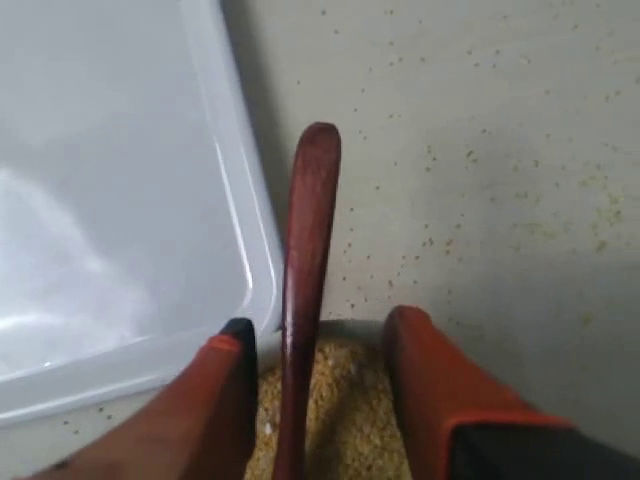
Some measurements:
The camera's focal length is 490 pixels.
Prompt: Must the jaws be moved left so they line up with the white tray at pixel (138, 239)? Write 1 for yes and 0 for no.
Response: 1

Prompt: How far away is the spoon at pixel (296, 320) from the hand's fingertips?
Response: Approx. 0.6 inches.

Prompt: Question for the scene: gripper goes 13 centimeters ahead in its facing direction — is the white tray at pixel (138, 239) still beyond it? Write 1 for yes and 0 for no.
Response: 0

